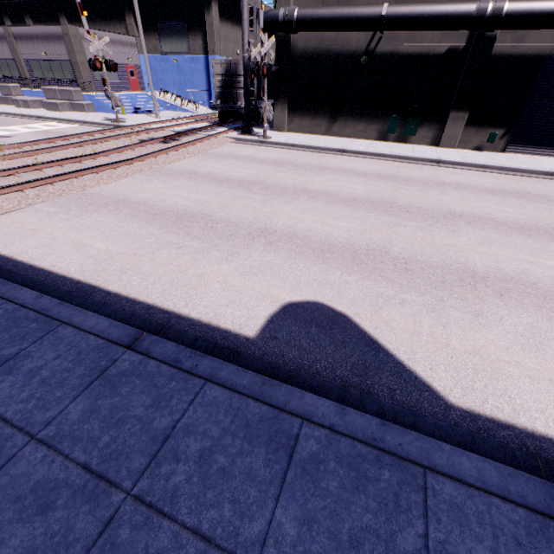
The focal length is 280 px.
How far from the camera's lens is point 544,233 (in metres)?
7.98

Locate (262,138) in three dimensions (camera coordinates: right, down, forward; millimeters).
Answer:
(-899, -8692, 17438)

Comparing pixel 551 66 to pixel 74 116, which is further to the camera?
pixel 74 116

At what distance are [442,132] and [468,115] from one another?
1.42 m

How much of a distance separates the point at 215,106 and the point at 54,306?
2067cm

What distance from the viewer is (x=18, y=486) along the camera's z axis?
2506 millimetres

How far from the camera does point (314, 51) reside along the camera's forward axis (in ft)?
56.0

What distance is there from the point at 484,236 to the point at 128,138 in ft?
61.3

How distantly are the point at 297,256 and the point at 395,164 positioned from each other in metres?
11.1

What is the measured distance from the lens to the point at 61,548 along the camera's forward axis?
219 cm

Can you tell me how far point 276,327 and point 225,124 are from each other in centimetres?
2233

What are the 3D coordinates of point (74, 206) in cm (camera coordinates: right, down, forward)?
(-617, -214, 842)

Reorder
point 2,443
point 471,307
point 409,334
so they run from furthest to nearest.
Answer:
point 471,307
point 409,334
point 2,443

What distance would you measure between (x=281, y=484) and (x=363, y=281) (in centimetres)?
403

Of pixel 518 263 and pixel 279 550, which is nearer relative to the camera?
pixel 279 550

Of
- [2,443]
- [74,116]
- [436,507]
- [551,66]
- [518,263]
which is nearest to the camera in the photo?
[436,507]

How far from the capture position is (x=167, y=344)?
3.86 metres

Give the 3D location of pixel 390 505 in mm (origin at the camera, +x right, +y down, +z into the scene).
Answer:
(1021, 2046, 2484)

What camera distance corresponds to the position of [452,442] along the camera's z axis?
3125mm

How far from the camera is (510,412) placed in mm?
3516

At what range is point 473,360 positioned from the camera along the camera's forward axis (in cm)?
417

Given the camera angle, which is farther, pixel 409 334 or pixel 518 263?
pixel 518 263

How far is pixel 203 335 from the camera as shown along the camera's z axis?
14.4 feet
